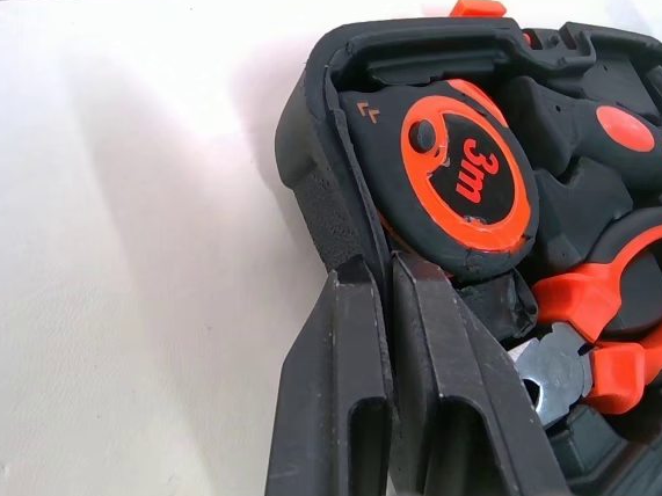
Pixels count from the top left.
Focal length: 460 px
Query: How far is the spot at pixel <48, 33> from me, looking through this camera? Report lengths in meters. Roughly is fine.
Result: 0.13 m
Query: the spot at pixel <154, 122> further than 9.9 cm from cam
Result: yep
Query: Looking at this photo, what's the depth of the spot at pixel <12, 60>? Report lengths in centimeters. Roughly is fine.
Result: 12 cm
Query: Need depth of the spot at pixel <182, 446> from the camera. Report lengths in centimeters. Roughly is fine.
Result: 11 cm
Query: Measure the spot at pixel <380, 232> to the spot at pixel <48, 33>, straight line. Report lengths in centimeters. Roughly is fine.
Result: 11 cm
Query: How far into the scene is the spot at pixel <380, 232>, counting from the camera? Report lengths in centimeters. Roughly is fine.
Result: 10 cm
